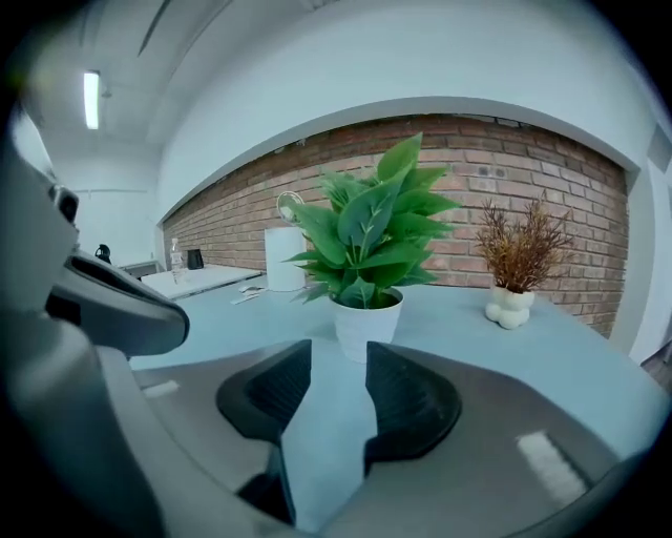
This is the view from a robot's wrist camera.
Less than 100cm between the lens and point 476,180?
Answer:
yes
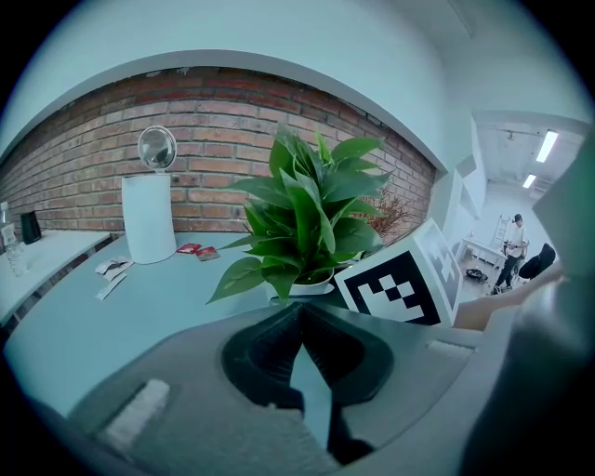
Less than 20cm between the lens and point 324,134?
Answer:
no
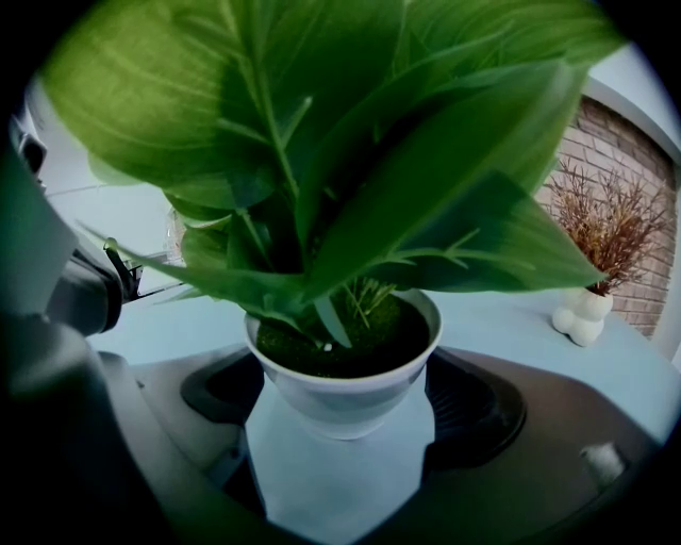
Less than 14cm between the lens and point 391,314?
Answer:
yes
